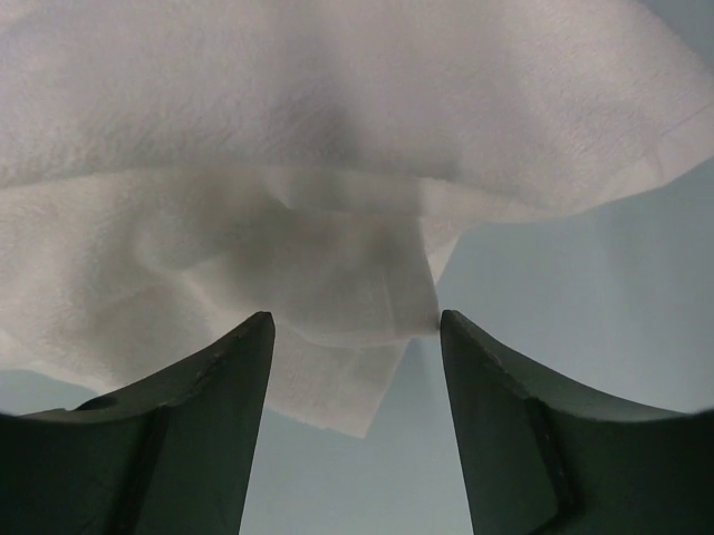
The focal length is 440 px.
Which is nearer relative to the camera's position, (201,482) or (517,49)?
(201,482)

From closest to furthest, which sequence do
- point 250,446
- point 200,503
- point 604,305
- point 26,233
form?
1. point 200,503
2. point 250,446
3. point 26,233
4. point 604,305

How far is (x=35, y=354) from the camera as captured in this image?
0.16 m

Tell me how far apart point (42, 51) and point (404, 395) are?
182 millimetres

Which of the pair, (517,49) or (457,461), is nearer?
(517,49)

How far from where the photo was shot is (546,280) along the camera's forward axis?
0.599ft

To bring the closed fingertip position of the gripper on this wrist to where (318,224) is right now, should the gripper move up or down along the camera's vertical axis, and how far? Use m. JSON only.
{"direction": "up", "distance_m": 0.035}

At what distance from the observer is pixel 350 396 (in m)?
0.19

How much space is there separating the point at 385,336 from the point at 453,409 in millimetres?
45

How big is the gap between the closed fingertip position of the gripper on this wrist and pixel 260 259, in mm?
45

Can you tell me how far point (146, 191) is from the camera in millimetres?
150

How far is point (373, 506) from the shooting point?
0.665 feet

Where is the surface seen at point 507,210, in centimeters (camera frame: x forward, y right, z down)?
(16.8, 5.7, -2.4)

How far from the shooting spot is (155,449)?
65 mm

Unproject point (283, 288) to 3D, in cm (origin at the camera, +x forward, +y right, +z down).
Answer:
(16.5, -2.9, 0.6)

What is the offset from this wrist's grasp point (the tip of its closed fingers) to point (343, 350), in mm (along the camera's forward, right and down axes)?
(35, -6, 16)

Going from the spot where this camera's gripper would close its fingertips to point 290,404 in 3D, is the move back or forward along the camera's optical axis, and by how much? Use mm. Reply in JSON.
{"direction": "forward", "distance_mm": 42}

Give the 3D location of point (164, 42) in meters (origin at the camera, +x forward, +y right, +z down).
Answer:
(0.144, -0.066, -0.076)

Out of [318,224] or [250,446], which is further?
[318,224]

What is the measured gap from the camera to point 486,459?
97 millimetres

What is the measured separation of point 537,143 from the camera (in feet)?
0.53

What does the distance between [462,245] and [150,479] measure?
5.78 inches

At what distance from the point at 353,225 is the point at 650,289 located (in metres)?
0.13

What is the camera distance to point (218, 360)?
9.9 centimetres

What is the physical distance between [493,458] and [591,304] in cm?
11.6

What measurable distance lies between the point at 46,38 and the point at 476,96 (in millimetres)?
146

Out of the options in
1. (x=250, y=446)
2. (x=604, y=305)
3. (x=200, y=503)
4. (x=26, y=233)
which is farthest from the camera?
(x=604, y=305)
